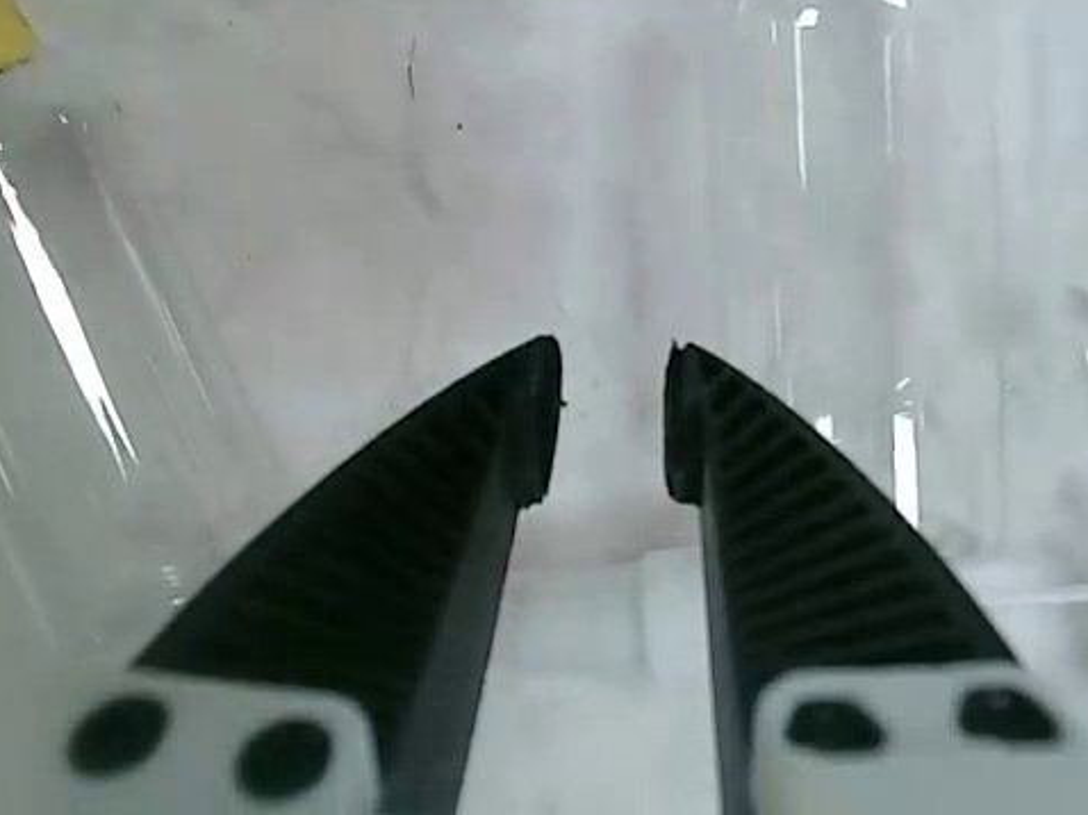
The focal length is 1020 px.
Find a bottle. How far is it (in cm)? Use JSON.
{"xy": [850, 92], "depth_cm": 18.1}
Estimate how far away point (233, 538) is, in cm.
19.3
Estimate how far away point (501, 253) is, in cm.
18.9
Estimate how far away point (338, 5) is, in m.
0.192
